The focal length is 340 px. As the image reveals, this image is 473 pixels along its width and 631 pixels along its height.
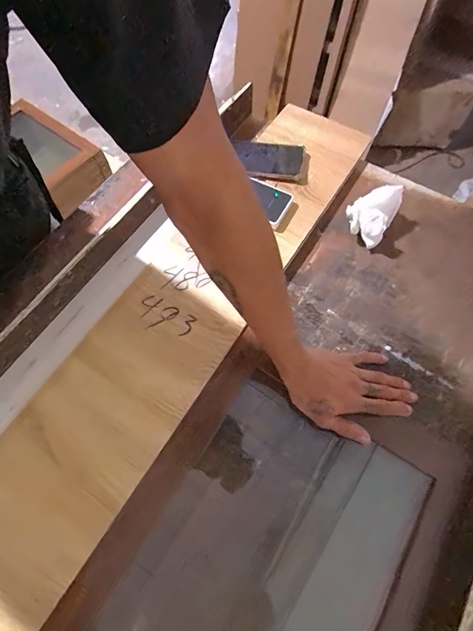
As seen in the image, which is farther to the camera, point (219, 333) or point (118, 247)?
point (118, 247)

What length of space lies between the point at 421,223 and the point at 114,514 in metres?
0.62

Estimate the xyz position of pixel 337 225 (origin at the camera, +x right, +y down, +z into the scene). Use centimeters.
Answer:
(16.5, -14.6, 54.9)

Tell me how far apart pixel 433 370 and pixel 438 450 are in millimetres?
105

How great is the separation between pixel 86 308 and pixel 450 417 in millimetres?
515

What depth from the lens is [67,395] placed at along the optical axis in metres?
0.44

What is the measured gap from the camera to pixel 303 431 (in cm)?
44.5

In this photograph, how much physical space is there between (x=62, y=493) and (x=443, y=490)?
448mm

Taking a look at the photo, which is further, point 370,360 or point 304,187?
point 304,187

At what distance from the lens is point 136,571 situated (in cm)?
41.1

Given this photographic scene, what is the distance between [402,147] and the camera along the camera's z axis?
1312 millimetres

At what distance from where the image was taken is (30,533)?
0.39 m

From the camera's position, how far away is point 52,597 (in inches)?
14.26

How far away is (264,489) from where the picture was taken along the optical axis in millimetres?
445

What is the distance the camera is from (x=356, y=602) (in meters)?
0.39

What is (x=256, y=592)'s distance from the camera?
40.7cm

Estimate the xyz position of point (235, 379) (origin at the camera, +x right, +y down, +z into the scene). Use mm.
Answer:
(-1, 90, 474)

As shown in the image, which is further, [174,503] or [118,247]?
[118,247]

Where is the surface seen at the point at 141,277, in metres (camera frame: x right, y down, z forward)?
(-0.143, -0.056, 0.508)

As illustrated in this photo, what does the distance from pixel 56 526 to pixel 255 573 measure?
244mm

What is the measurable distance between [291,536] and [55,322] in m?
0.43
